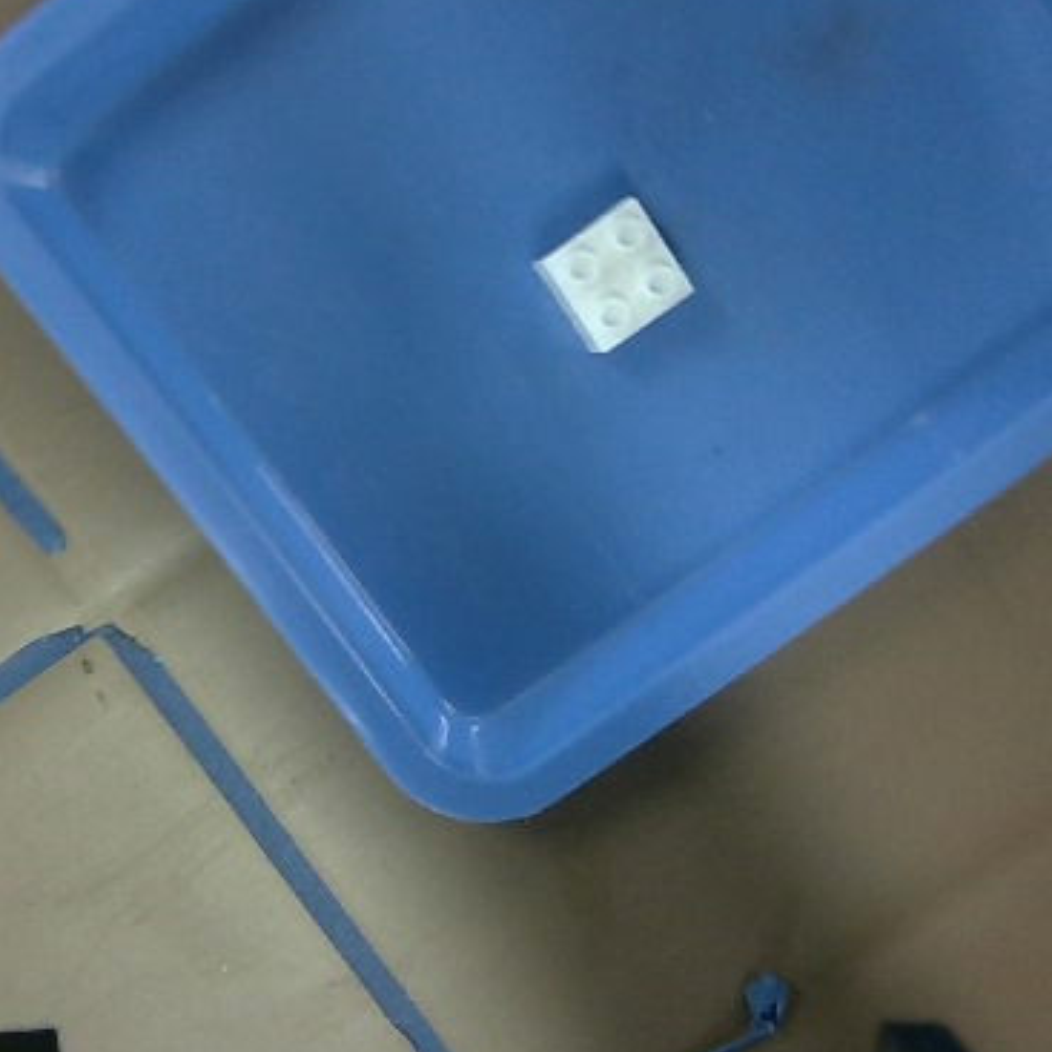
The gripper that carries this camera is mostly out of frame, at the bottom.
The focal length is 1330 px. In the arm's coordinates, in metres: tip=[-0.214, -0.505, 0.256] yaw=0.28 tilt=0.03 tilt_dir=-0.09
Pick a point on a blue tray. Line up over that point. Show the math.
Blue tray: pixel (941, 121)
Where the gripper would land: (396, 646)
Error right in the image ~ 0.167 m
Error up in the image ~ 0.157 m
Image right, in the arm's axes = (cos(yaw), sin(yaw)) = (cos(0.28), sin(0.28)) = (0.961, 0.276)
Image up, in the arm's axes = (-sin(yaw), cos(yaw)) = (-0.276, 0.961)
Move = error right * image right + error up * image up = 0.167 * (0.961, 0.276) + 0.157 * (-0.276, 0.961) = (0.117, 0.197) m
Goal = tip + move = (-0.214, -0.505) + (0.117, 0.197) = (-0.097, -0.308) m
Distance to move = sqrt(0.117**2 + 0.197**2) = 0.229 m
Lined up already (within 0.02 m)? 0.229 >= 0.02, so no
